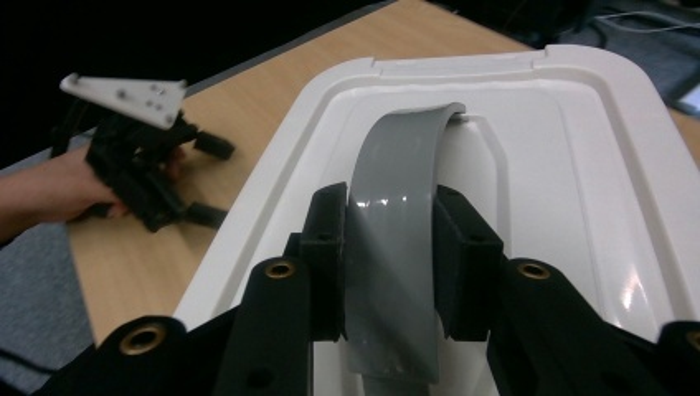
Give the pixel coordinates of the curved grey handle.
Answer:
(397, 215)

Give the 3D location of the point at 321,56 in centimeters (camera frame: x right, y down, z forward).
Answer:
(-4.2, -20.7, 52.6)

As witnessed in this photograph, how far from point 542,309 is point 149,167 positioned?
330 mm

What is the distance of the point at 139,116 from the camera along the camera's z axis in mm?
275

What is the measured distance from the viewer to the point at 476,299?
3.00 inches

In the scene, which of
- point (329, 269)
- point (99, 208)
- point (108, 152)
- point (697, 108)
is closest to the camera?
point (329, 269)

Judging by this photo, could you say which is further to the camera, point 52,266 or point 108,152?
point 52,266

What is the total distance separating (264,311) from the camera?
62mm

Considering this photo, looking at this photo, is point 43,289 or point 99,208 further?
point 43,289

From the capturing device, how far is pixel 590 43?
1.480 meters

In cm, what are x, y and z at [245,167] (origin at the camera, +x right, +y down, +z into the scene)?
(-11.6, -3.3, 39.9)

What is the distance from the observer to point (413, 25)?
557mm

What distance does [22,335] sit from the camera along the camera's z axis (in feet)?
3.181

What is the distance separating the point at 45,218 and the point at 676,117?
0.648m

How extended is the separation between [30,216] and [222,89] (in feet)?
0.875

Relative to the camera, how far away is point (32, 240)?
45.98 inches

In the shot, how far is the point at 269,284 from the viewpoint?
69mm

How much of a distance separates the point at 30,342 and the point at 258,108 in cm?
101.9
